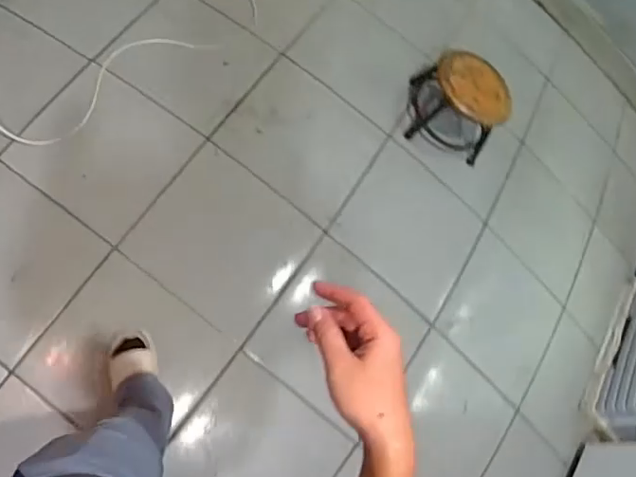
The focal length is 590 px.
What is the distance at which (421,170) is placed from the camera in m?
1.83

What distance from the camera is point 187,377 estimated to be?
140.2 cm

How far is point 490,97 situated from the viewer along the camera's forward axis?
1671mm

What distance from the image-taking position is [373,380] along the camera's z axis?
0.45 meters

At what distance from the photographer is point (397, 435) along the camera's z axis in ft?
1.42

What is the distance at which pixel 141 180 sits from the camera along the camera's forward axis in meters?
1.48

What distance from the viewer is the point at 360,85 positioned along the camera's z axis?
1.85 m
